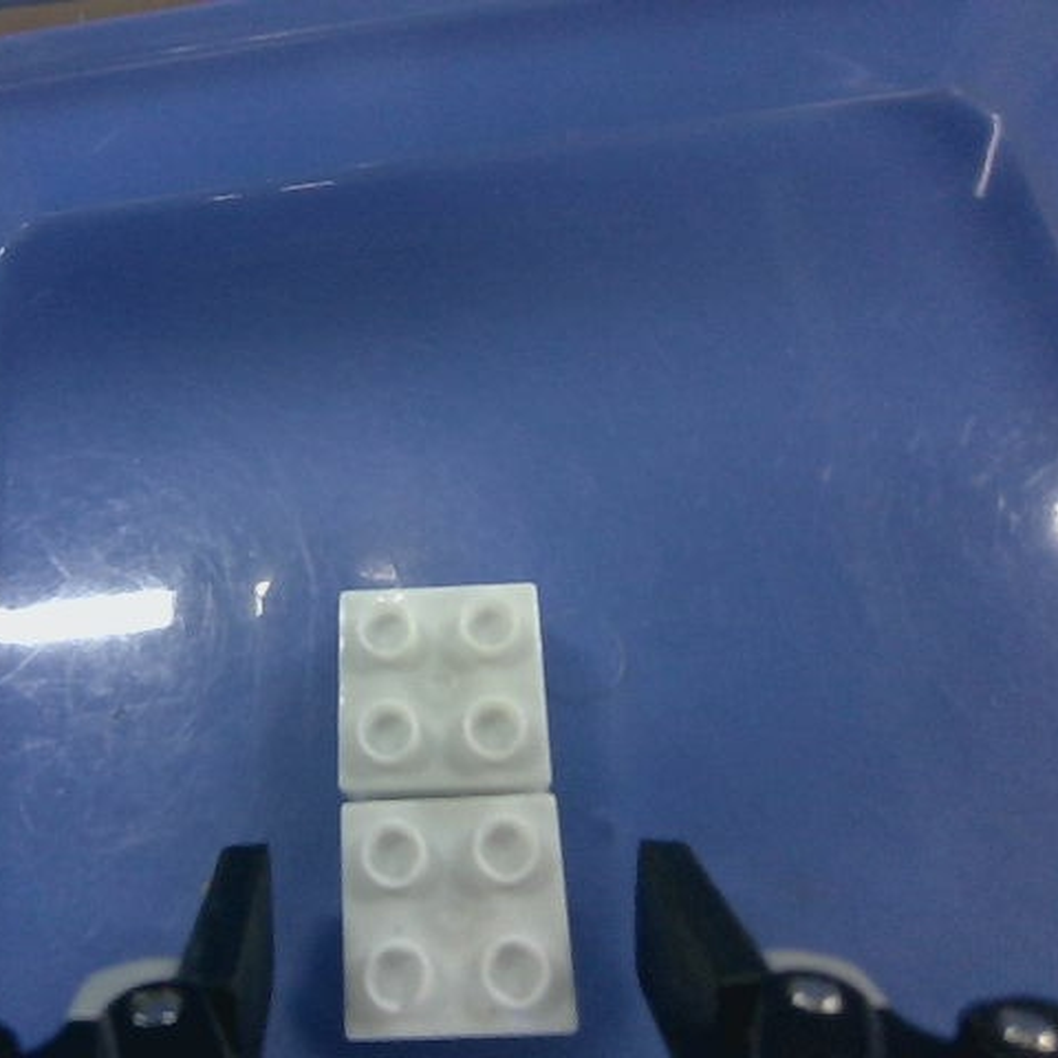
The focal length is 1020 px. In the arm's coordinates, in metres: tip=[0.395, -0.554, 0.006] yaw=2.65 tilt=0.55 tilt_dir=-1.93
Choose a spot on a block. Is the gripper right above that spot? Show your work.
Block: pixel (452, 880)
Spot straight below the gripper: (454, 905)
Error right in the picture: about 0.000 m
Error up in the picture: about 0.001 m
Picture right, in the arm's axes = (cos(yaw), sin(yaw)) = (cos(2.65), sin(2.65)) = (-0.882, 0.472)
Picture up, in the arm's axes = (-sin(yaw), cos(yaw)) = (-0.472, -0.882)
Move = error right * picture right + error up * picture up = 0.000 * (-0.882, 0.472) + 0.001 * (-0.472, -0.882) = (0.000, -0.001) m
Goal = tip + move = (0.395, -0.554) + (0.000, -0.001) = (0.395, -0.555) m
Distance to move = sqrt(0.000^2 + (-0.001)^2) = 0.001 m
Lined up (within 0.02 m)? 0.001 < 0.02, so yes
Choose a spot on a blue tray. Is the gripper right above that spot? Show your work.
Blue tray: pixel (212, 318)
Spot straight below the gripper: (454, 905)
Error right in the picture: about -0.045 m
Error up in the picture: about 0.118 m
Picture right, in the arm's axes = (cos(yaw), sin(yaw)) = (cos(2.65), sin(2.65)) = (-0.882, 0.472)
Picture up, in the arm's axes = (-sin(yaw), cos(yaw)) = (-0.472, -0.882)
Move = error right * picture right + error up * picture up = -0.045 * (-0.882, 0.472) + 0.118 * (-0.472, -0.882) = (-0.016, -0.125) m
Goal = tip + move = (0.395, -0.554) + (-0.016, -0.125) = (0.379, -0.679) m
Distance to move = sqrt((-0.016)^2 + (-0.125)^2) = 0.126 m
Lined up (within 0.02 m)? 0.126 >= 0.02, so no
